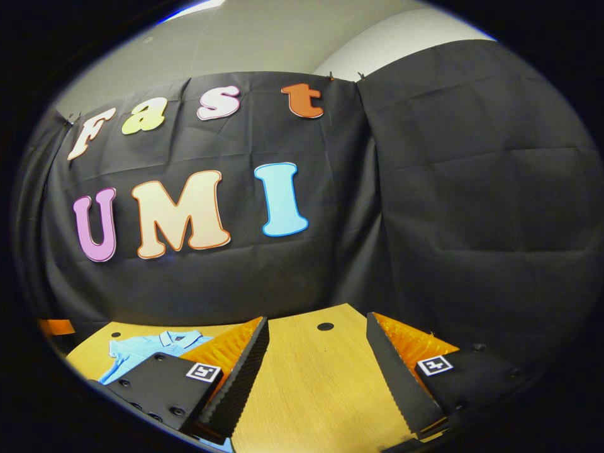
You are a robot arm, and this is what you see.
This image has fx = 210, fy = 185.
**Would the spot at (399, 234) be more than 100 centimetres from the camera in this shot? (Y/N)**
N

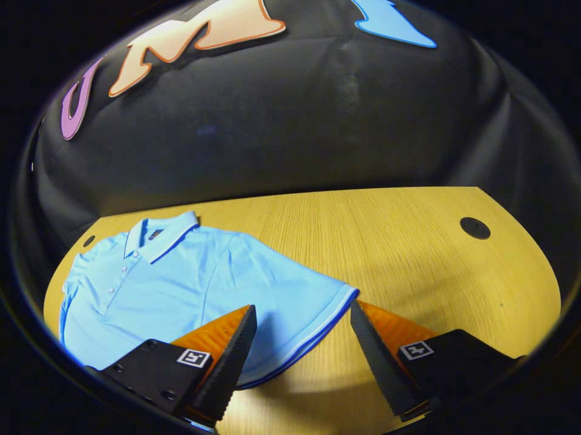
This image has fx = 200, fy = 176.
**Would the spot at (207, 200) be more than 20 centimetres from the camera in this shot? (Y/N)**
Y

